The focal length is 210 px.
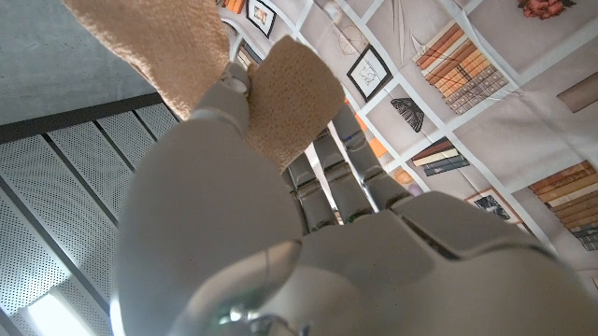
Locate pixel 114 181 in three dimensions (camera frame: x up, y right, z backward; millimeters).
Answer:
(-39, -907, -1050)

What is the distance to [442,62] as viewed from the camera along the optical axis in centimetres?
51.3

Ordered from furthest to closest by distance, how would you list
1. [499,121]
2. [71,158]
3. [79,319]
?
[71,158]
[79,319]
[499,121]

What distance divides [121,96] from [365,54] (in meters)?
1.371

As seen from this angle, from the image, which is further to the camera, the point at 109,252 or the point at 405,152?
the point at 109,252

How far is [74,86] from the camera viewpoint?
985 mm

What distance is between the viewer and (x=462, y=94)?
51.9 centimetres

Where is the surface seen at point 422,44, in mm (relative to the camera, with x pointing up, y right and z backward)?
(294, 319, -518)

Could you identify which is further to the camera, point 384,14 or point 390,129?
point 390,129

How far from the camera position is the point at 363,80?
62.6 cm

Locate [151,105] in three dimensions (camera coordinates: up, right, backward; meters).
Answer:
(0.393, -0.906, -1.323)

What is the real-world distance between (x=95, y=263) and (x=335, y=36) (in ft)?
4.107

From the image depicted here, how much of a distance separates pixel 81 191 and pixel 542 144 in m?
1.633

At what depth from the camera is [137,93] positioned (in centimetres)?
129.0

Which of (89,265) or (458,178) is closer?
(458,178)

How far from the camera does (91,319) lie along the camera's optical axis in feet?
2.724

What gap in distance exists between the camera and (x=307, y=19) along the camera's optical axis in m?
0.620

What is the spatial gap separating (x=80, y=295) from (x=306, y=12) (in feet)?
4.199

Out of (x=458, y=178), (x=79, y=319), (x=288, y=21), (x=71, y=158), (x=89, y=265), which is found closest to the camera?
(x=458, y=178)

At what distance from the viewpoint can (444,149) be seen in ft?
1.918

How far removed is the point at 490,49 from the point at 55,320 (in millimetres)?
1553

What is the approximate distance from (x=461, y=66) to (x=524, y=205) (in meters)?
0.375

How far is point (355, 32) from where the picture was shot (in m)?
0.581
